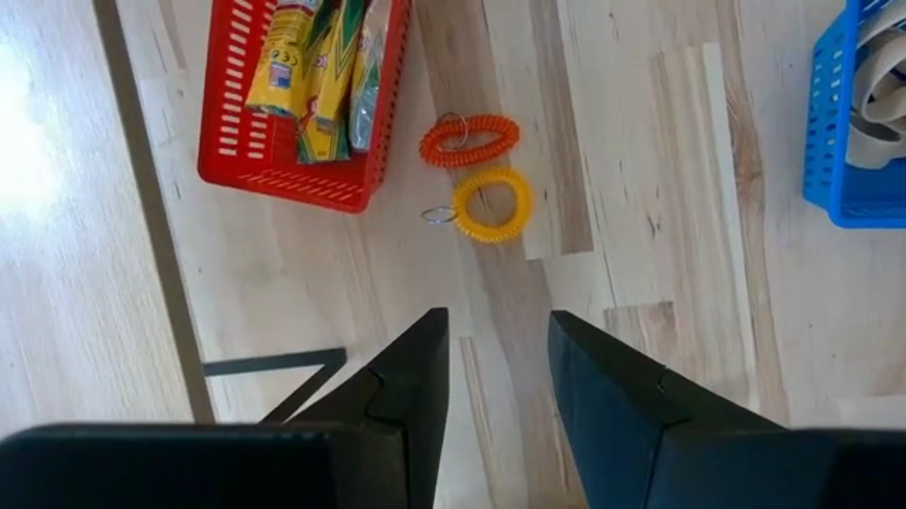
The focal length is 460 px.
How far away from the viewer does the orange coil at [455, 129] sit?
297mm
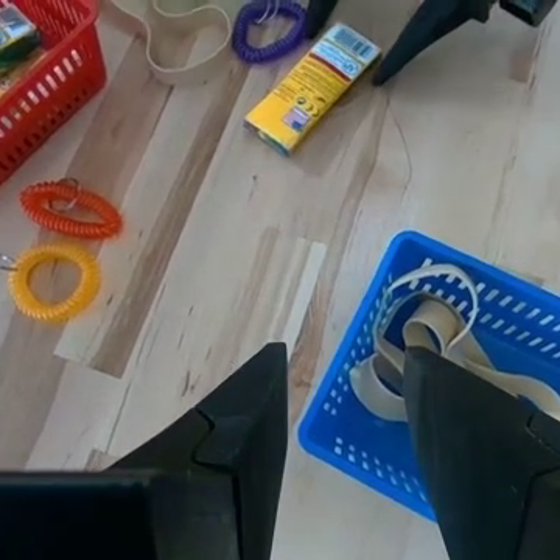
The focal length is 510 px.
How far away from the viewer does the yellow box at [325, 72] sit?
317mm
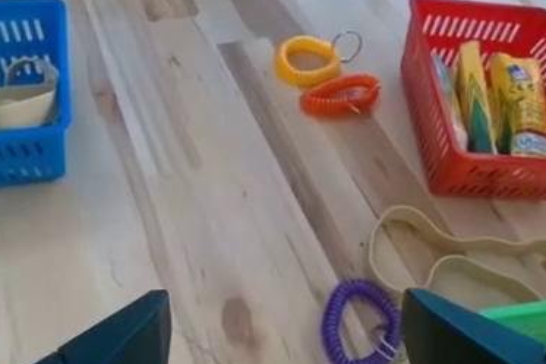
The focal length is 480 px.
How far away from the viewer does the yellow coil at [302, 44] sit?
381mm
